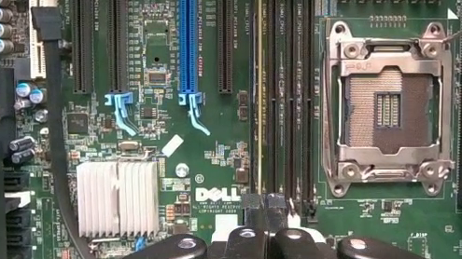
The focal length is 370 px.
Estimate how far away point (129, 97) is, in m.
0.21
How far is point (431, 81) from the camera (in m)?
0.22
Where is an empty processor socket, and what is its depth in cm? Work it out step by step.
Location: (390, 108)
Endpoints: (388, 39), (388, 182)
Apparent span = 182 - 39 = 143 px
Physical span ≈ 8.4 cm
Depth = focal length * physical span / apparent span = 370 * 8.4 / 143 = 21.7 cm
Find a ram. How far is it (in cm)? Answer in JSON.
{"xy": [259, 78], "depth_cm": 21.5}
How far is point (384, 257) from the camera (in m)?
0.09
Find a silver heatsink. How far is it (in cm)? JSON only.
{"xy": [118, 197], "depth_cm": 21.4}
